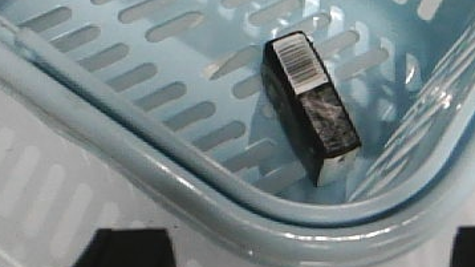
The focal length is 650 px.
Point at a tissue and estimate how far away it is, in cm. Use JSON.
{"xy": [311, 106], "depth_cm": 33.4}
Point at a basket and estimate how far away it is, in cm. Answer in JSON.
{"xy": [407, 234], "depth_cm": 18.6}
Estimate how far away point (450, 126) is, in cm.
20.0
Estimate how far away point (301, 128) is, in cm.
33.9
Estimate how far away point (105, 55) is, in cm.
39.6
